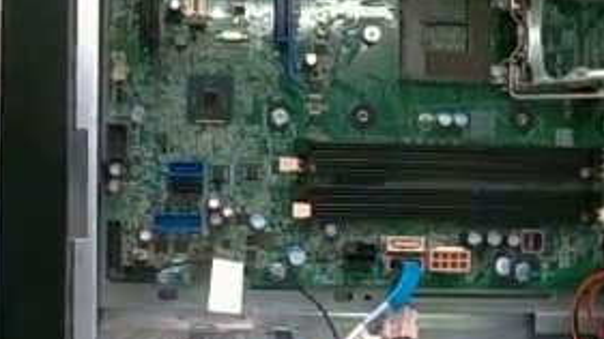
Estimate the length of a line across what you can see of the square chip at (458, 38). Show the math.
Physical size ≈ 4.3 cm
Edge pixels: (400, 38), (491, 38)
Size in pixels = 491 - 400 = 91 px
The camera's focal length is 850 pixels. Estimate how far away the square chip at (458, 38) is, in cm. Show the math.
Distance from the camera = focal length · physical size / size in pixels = 850 · 4.3 / 91 = 40.2 cm
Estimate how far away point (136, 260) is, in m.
0.404
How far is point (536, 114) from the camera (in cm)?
40.8
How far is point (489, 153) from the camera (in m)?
0.402
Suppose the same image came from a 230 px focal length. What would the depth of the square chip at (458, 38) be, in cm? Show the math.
Distance from the camera = focal length · physical size / size in pixels = 230 · 4.3 / 91 = 10.9 cm
